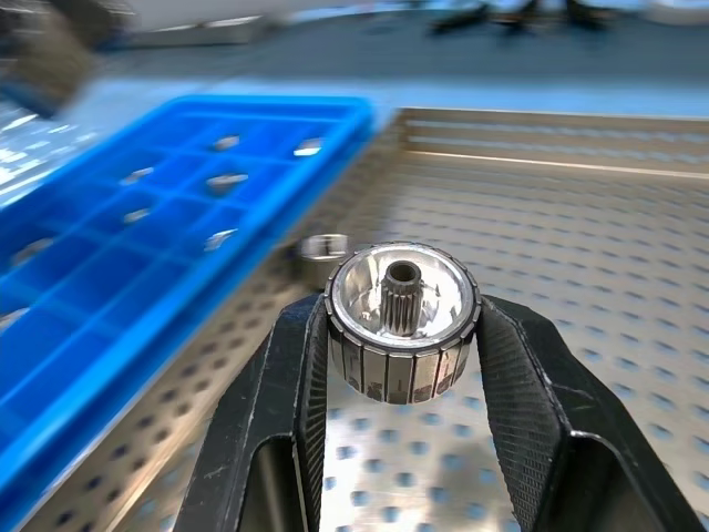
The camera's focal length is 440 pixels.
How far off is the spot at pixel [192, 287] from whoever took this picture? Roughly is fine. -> Roughly 21 centimeters.
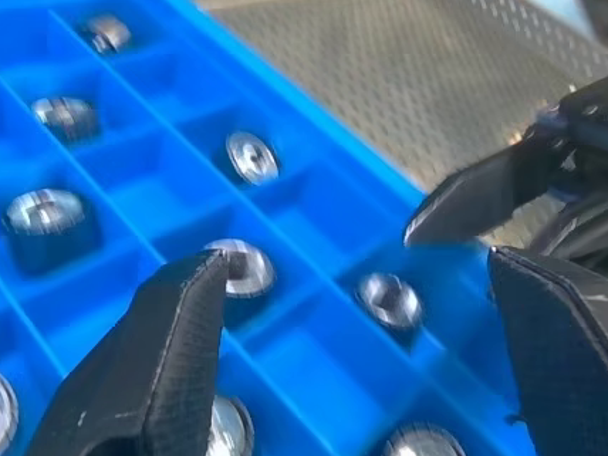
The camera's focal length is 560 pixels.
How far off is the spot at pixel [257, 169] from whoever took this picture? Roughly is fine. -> Roughly 29 centimeters.
